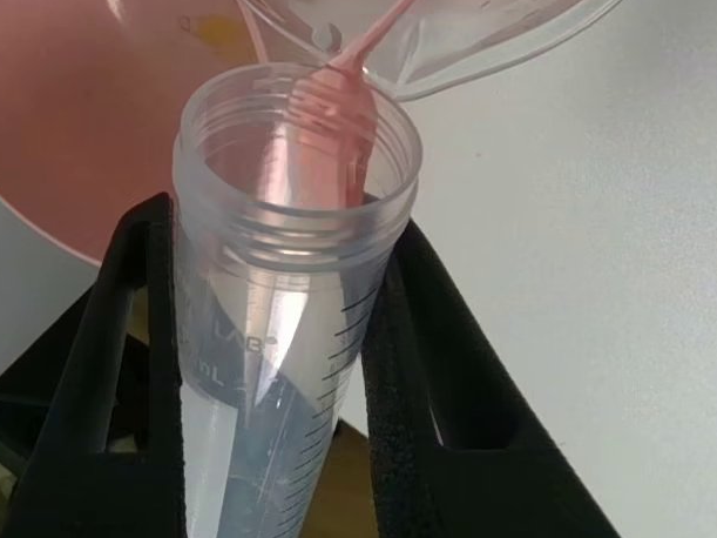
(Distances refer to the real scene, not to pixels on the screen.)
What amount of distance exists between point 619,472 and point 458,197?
0.132 metres

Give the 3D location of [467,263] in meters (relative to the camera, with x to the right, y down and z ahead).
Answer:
(0.038, -0.002, 0.292)

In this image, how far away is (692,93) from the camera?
0.221 m

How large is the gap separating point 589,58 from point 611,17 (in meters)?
0.013

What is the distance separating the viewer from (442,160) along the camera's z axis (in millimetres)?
268

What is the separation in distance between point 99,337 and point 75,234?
0.594 ft

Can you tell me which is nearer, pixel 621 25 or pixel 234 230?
pixel 234 230

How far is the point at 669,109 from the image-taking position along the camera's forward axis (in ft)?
0.743

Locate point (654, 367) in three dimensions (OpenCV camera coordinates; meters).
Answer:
(0.097, 0.033, 0.284)

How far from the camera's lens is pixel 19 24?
0.256 meters

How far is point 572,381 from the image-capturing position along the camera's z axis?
0.305 metres

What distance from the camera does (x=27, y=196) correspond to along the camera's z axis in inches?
10.24

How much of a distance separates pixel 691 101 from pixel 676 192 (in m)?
0.029

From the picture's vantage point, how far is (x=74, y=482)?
0.236 ft

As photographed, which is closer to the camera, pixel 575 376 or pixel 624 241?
pixel 624 241

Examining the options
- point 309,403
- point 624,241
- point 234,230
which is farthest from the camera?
point 624,241

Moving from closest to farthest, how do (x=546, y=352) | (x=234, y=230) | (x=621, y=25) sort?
1. (x=234, y=230)
2. (x=621, y=25)
3. (x=546, y=352)

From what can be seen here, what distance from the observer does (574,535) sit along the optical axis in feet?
0.247

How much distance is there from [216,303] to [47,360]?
0.874 meters

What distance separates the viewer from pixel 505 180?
0.860 feet

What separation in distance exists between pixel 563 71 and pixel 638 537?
0.207 m

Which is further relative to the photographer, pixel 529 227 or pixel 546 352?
pixel 546 352

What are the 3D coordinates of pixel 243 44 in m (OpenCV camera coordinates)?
(-0.040, -0.078, 0.257)
